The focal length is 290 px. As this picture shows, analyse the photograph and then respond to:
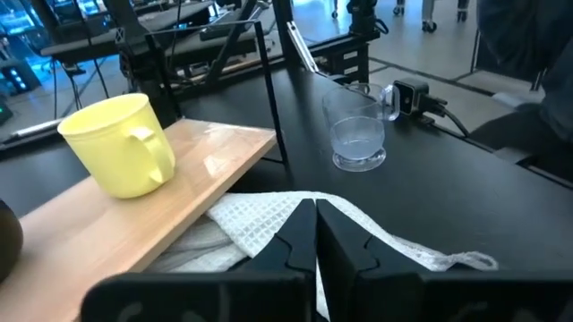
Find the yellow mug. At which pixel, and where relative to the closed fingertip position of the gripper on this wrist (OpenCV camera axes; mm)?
[121, 143], offset (-166, -38, 159)

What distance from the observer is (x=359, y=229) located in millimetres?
79

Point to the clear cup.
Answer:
[358,133]

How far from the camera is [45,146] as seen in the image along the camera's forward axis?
625mm

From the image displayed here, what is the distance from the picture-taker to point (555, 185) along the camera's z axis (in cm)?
27.2

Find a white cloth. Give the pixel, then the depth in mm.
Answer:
(254, 220), 282 mm

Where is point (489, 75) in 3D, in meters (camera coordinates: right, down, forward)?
(1.600, -0.705, 2.290)

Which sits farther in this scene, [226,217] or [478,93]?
[478,93]

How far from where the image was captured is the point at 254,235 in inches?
10.69

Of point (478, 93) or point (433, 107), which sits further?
point (478, 93)

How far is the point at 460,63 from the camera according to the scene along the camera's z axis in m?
2.597

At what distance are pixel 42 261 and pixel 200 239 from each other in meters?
0.141

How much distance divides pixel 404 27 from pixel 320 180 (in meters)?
4.330

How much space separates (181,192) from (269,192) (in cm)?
10.0

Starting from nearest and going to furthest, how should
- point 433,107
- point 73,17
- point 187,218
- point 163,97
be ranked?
1. point 187,218
2. point 433,107
3. point 163,97
4. point 73,17

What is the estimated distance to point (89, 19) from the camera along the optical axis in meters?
0.958

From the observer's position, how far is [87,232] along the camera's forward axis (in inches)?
11.25

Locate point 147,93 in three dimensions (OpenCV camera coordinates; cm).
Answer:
(-33.5, -16.7, 68.2)

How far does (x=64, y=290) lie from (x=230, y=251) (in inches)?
5.28

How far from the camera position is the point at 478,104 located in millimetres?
1971
